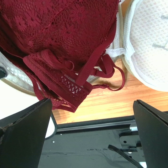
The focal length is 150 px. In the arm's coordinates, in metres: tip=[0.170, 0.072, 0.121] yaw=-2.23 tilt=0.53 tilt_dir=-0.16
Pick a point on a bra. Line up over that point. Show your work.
Bra: pixel (60, 31)
Going straight down, the gripper lands at: (104, 77)
Offset right in the image ≈ -0.034 m
Offset up in the image ≈ 0.063 m
Image right, in the arm's axes = (cos(yaw), sin(yaw)) = (cos(-2.23), sin(-2.23)) = (-0.612, -0.790)
Image up, in the arm's axes = (-sin(yaw), cos(yaw)) = (0.790, -0.612)
Move = offset right × image right + offset up × image up = -0.034 × (-0.612, -0.790) + 0.063 × (0.790, -0.612) = (0.071, -0.012) m
New position = tip + move = (0.170, 0.072) + (0.071, -0.012) = (0.241, 0.060) m
Length of the move = √(0.071² + (-0.012)²) = 0.072 m
Lined up already (within 0.02 m)? 0.072 ≥ 0.02, so no
